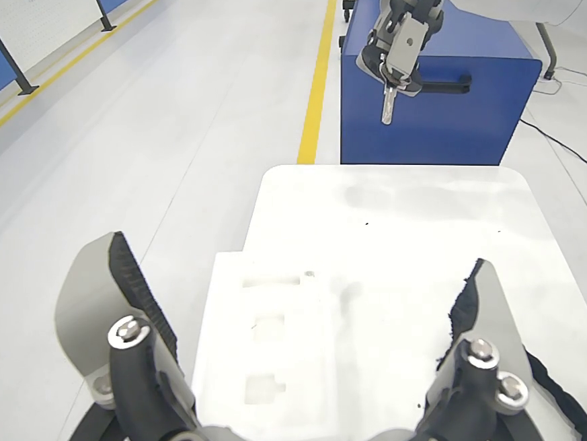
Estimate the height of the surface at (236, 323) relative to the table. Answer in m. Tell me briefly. Measured up from the table, the surface at (236, 323) is at 0.030 m.
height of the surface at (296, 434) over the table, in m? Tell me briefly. Measured up from the table, the surface at (296, 434) is at 0.032 m.
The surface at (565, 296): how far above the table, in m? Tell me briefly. Relative to the table, the height of the surface at (565, 296) is 0.000 m.
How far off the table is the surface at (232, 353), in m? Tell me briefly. Relative to the table, the height of the surface at (232, 353) is 0.030 m.
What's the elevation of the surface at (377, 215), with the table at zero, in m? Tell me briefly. Relative to the table, the height of the surface at (377, 215) is 0.000 m.
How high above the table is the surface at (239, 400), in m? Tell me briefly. Measured up from the table, the surface at (239, 400) is at 0.029 m.
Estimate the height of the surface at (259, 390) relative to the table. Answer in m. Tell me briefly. Relative to the table, the height of the surface at (259, 390) is 0.028 m.
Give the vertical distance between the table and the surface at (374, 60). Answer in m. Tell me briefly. The surface at (374, 60) is 0.375 m above the table.
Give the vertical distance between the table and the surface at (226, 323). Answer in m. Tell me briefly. The surface at (226, 323) is 0.031 m above the table.
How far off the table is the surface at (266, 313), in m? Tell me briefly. Measured up from the table, the surface at (266, 313) is at 0.029 m.
